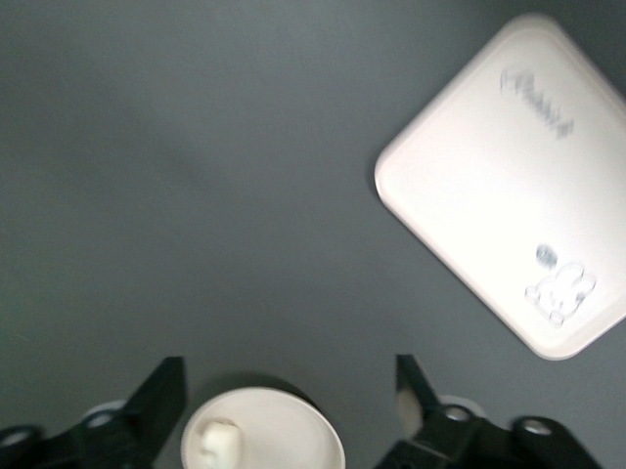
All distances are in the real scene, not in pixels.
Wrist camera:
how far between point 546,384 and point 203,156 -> 46.8 cm
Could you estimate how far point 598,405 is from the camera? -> 44.0 cm
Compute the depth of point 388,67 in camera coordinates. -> 37.2 cm
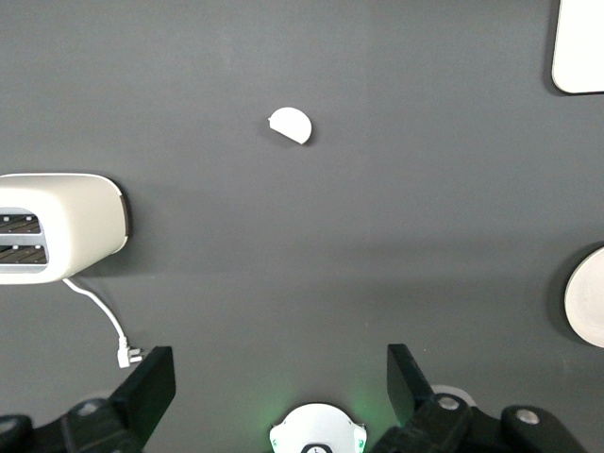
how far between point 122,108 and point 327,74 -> 32.7 cm
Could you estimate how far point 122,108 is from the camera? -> 57.4 cm
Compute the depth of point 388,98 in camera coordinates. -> 55.4 cm
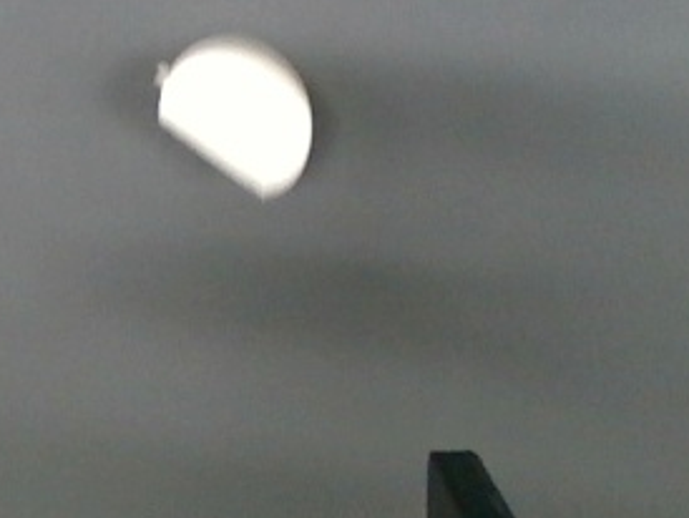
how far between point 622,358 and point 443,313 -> 8.6 cm
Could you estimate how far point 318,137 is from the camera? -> 41.4 cm
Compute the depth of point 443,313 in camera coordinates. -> 45.4 cm
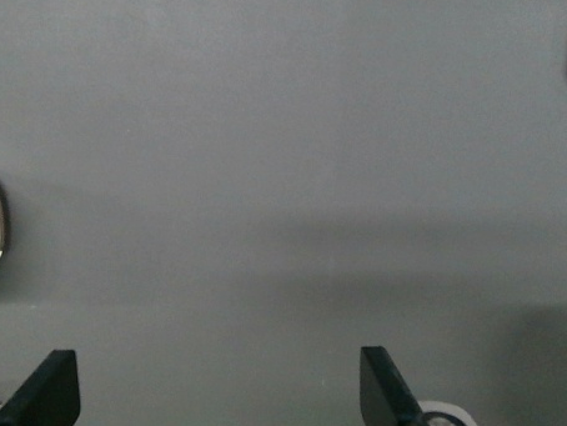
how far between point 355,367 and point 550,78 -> 42.3 cm
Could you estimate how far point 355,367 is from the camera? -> 64.7 cm
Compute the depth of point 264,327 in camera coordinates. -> 62.6 cm
